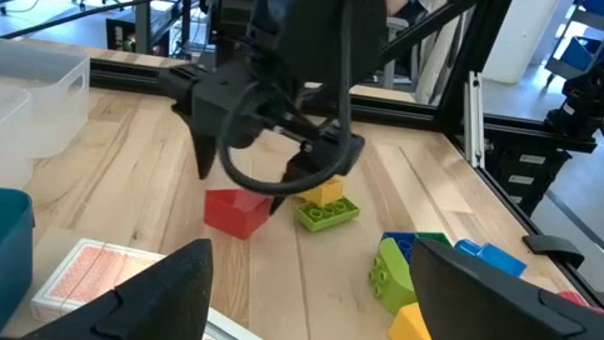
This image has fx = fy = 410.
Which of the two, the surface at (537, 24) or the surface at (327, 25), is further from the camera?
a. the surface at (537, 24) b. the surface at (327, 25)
a
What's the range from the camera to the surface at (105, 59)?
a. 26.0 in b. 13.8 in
a
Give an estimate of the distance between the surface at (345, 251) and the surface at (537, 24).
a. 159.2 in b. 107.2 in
a
